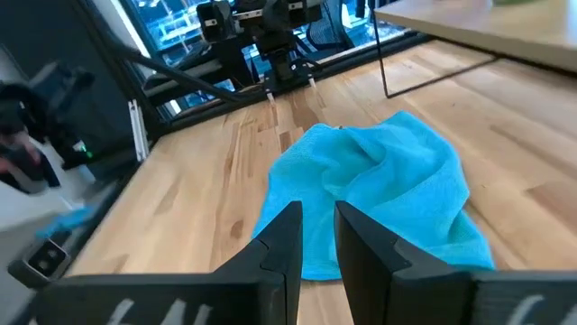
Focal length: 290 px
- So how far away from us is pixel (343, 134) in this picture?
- Roughly 13.4 in from the viewpoint.
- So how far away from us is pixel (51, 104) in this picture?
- Roughly 27.8 in from the viewpoint.
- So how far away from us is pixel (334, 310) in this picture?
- Roughly 9.1 in from the viewpoint.
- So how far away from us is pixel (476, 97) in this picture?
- Roughly 16.6 in from the viewpoint.
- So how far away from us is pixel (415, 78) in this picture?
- Roughly 21.5 in from the viewpoint.
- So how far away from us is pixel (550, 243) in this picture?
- Roughly 8.7 in from the viewpoint.
